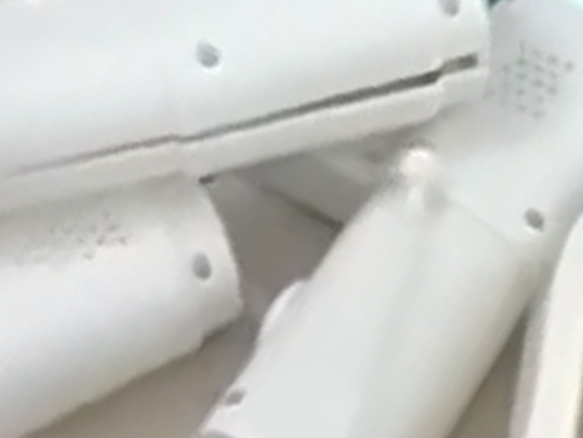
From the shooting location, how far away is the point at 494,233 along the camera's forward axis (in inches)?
20.15

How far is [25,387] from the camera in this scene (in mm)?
502

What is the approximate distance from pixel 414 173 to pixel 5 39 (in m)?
0.135

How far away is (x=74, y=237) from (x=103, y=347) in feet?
0.124

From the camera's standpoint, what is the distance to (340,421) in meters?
0.474

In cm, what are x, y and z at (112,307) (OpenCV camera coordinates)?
(-5.7, 2.8, 50.7)

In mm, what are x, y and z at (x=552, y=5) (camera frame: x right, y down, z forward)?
(93, -76, 570)

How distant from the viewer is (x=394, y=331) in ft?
1.615

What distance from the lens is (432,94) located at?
510 millimetres

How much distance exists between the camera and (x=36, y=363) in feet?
1.640

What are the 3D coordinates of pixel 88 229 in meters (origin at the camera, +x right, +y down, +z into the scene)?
(-0.064, 0.003, 0.500)

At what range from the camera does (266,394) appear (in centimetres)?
48.9

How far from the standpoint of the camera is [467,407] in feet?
1.703

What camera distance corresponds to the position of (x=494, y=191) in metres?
0.518
